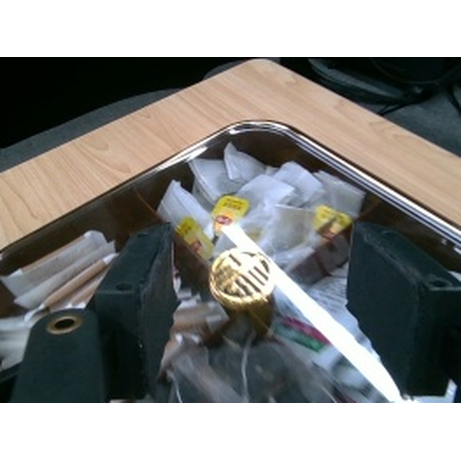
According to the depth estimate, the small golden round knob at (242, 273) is 191 mm from the camera.
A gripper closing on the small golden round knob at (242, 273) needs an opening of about 30 mm.
